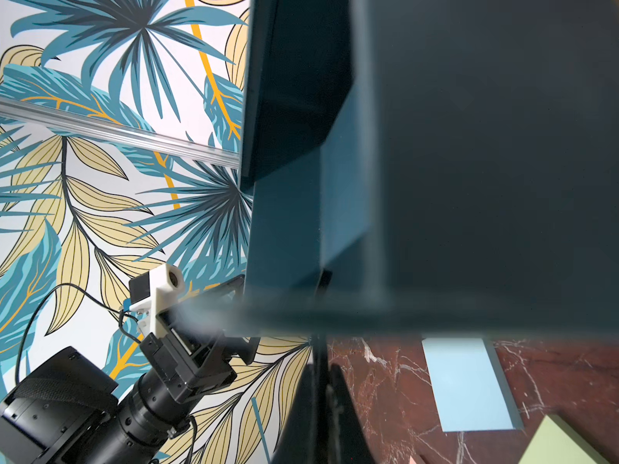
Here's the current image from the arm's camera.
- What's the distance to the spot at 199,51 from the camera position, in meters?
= 0.538
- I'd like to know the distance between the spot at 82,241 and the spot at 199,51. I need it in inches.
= 19.0
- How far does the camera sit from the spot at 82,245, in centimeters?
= 62.5
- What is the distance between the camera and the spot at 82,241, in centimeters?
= 62.9
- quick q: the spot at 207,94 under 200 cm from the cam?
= yes
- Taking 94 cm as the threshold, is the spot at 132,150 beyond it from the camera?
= no
